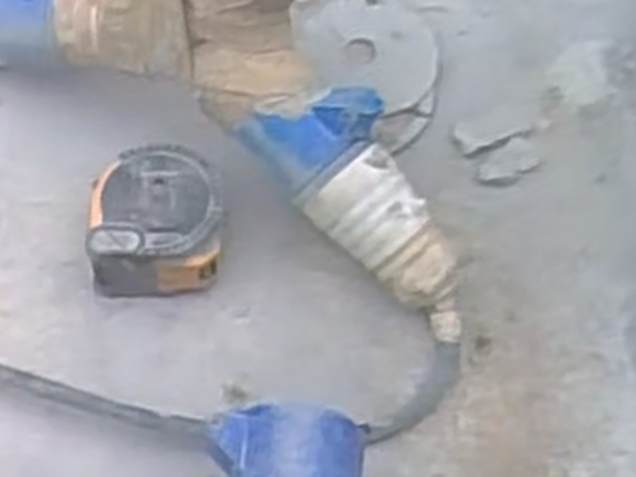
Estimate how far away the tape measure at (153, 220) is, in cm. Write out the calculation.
Endpoints: (156, 144), (155, 296)
Real size: about 7.6 cm
Apparent size = sqrt((156 - 155)^2 + (296 - 144)^2) = 152 px
Focal length: about 1230 px
Depth = focal length * real size / apparent size = 1230 * 7.6 / 152 = 61.5 cm
